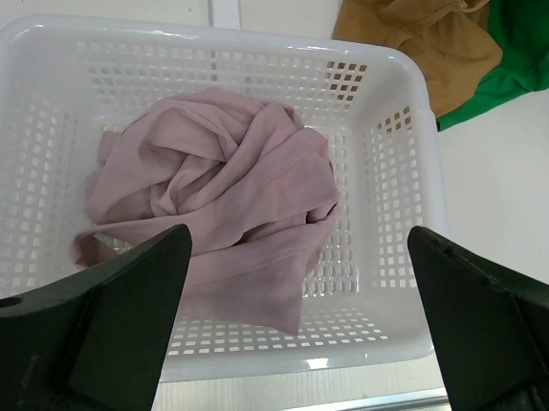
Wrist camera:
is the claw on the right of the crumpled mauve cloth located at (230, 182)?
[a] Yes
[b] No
a
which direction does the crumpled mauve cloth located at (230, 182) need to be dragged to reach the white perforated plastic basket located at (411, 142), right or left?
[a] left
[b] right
b
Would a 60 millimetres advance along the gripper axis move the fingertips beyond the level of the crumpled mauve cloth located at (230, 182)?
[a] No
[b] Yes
a
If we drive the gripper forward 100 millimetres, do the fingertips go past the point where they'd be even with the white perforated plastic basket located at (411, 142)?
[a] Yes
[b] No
b
